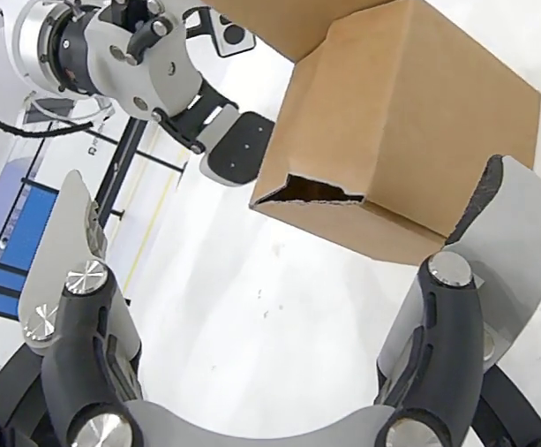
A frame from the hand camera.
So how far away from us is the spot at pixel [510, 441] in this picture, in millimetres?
82
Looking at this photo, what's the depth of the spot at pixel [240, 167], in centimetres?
27.2
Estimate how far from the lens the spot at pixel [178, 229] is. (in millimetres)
575
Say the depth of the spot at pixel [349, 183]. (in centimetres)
14.2
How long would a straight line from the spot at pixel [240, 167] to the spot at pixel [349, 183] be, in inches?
5.5
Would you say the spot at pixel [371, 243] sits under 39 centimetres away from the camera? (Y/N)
Y
